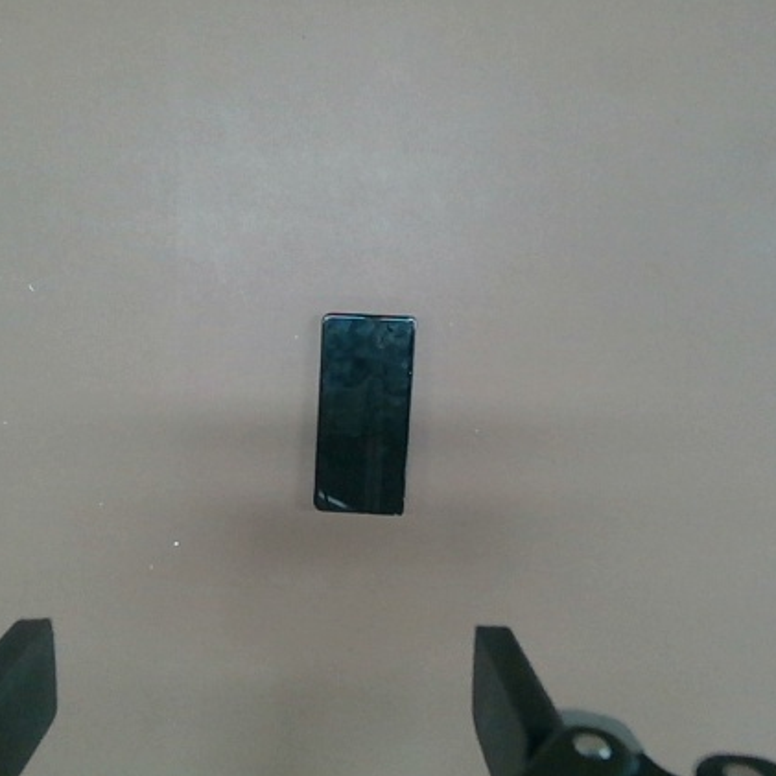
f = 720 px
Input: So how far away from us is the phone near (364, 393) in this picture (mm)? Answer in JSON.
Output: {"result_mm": 560}
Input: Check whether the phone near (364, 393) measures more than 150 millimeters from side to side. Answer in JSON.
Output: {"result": false}
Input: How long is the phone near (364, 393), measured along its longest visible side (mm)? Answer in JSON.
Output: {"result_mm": 156}
